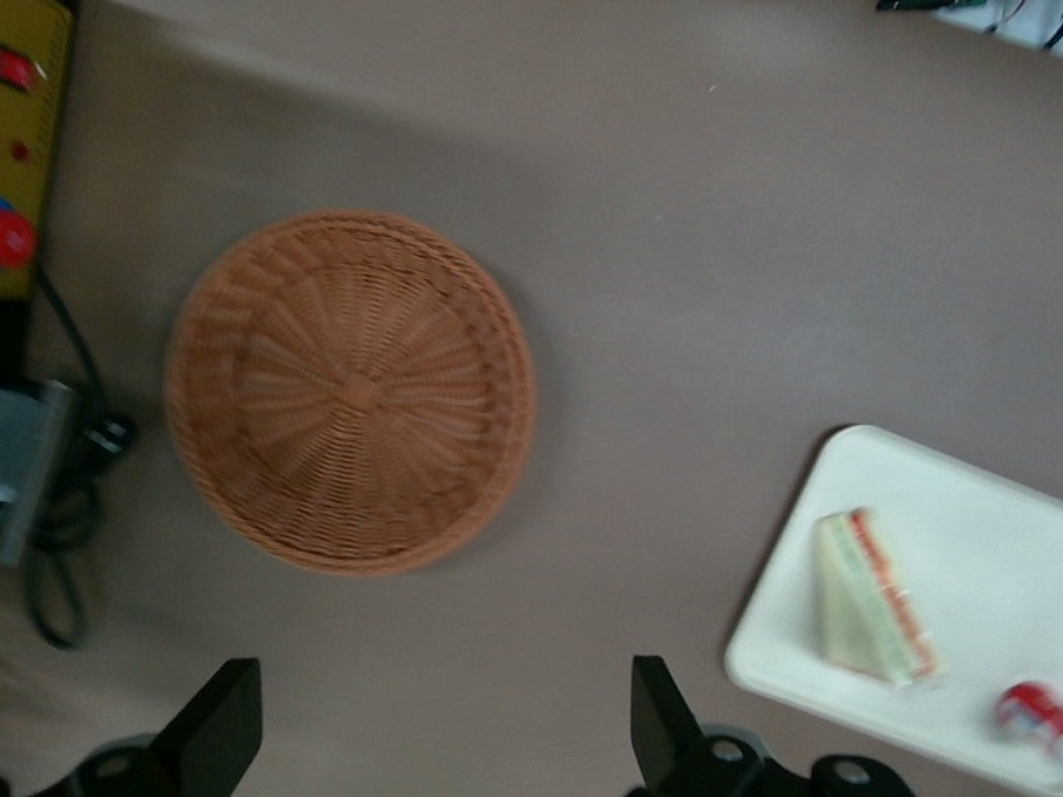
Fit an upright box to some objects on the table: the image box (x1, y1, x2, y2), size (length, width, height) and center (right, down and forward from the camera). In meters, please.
1. brown wicker basket: [166, 211, 535, 575], [0.284, 0.284, 0.054], [-0.145, -0.002, 0.538] m

